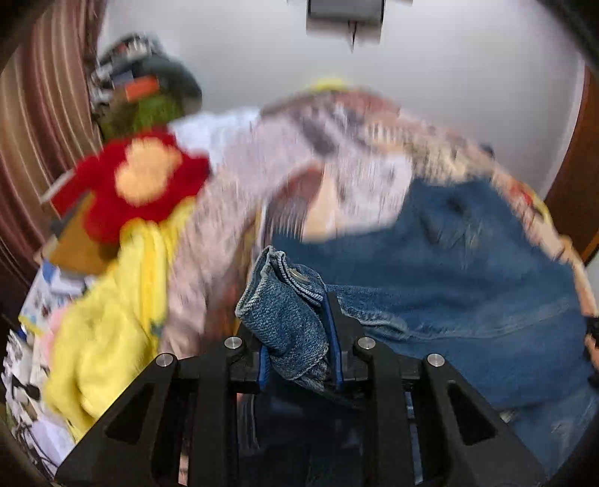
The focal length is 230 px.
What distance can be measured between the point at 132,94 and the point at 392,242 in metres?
1.339

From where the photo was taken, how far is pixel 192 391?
0.200ft

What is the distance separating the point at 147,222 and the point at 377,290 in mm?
353

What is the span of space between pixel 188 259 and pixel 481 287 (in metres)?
0.328

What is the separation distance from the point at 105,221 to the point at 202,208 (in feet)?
0.614

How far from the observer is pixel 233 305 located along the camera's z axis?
0.224 metres

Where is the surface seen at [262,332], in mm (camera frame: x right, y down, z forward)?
(-14, 34, 80)

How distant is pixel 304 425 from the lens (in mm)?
125

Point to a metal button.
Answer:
[300, 276]

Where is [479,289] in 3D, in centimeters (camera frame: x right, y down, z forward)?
(19.1, 5.1, 18.8)

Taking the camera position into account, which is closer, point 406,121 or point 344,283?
point 344,283

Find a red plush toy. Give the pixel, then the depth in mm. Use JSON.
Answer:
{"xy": [142, 183], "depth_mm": 322}

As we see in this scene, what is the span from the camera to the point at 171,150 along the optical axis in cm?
38.7

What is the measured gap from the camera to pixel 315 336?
0.092 metres

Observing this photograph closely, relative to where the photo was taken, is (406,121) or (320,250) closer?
(320,250)

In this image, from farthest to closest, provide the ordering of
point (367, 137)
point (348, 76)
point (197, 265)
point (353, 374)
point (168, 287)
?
point (348, 76) > point (367, 137) > point (197, 265) > point (168, 287) > point (353, 374)

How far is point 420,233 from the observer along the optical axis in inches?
9.65

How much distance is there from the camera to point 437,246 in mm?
233

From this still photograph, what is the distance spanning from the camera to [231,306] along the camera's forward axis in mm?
223
